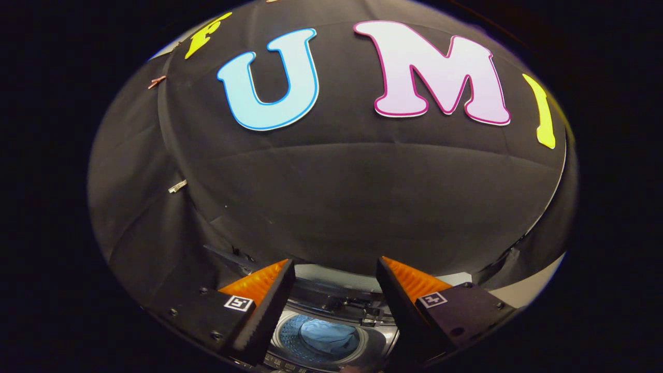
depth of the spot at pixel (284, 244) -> 769 millimeters.
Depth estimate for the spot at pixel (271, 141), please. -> 428 millimeters.
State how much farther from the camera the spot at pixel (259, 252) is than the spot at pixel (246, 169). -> 426 millimeters.
